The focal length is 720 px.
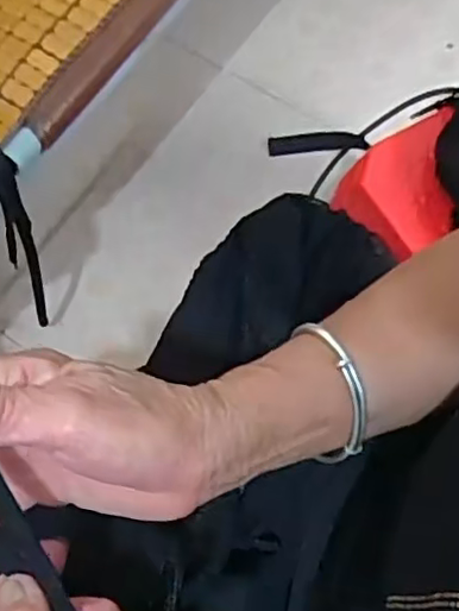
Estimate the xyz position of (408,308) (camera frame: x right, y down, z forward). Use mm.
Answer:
(77, 4, 332)

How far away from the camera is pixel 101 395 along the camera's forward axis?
248 millimetres

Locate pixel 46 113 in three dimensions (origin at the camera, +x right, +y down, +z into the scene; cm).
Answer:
(-16.3, -16.2, 66.2)

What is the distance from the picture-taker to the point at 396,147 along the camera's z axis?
2.343 feet

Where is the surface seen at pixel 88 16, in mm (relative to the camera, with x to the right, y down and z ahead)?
(-130, -250, 697)

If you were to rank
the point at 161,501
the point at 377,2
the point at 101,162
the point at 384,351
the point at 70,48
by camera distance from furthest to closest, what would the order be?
the point at 377,2
the point at 101,162
the point at 70,48
the point at 384,351
the point at 161,501

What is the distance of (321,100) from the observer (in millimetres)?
1156

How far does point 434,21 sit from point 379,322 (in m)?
1.004

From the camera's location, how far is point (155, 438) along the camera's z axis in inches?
9.73

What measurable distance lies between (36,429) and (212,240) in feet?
2.733

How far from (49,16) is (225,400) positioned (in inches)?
21.10

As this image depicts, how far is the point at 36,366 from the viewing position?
25.3cm

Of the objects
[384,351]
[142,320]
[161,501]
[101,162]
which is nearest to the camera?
[161,501]

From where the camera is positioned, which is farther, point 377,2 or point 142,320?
point 377,2

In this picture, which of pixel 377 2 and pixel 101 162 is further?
pixel 377 2

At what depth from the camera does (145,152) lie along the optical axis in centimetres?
113.3

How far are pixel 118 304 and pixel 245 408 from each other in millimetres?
731

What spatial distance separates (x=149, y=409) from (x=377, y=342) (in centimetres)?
11.3

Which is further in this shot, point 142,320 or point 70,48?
point 142,320

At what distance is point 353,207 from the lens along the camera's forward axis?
27.36 inches

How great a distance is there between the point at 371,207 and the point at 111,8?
29.5 cm

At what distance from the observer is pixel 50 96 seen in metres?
0.664

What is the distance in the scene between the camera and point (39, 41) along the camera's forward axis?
26.82 inches
